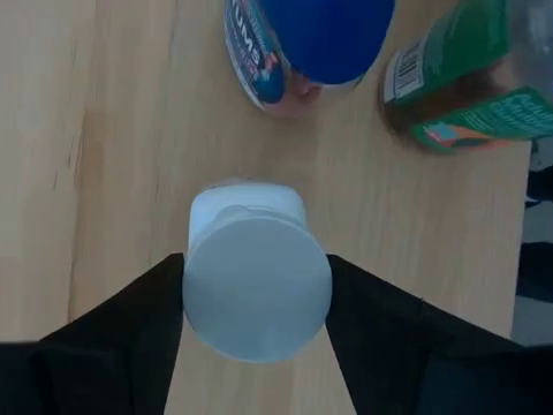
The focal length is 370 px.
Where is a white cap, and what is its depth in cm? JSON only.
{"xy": [257, 266], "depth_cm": 9.4}
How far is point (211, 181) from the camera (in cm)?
18.8
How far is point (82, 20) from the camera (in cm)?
32.8
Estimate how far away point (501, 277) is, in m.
0.20
